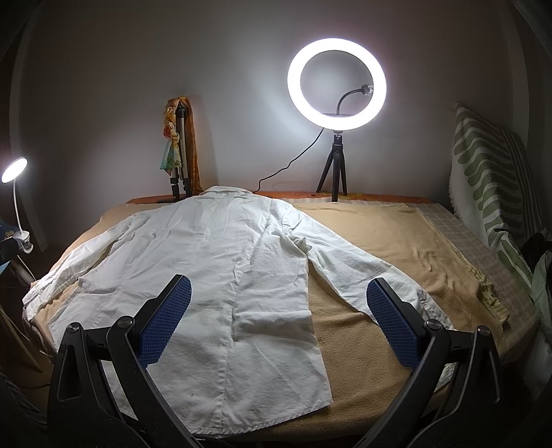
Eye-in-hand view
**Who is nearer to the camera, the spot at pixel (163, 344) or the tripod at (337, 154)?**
the spot at pixel (163, 344)

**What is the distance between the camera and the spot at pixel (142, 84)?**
~51.3 cm

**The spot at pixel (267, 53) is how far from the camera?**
~48.4 cm

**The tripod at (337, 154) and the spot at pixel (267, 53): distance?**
~36.9 cm

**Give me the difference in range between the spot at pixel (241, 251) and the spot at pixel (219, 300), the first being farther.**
~11.4 cm

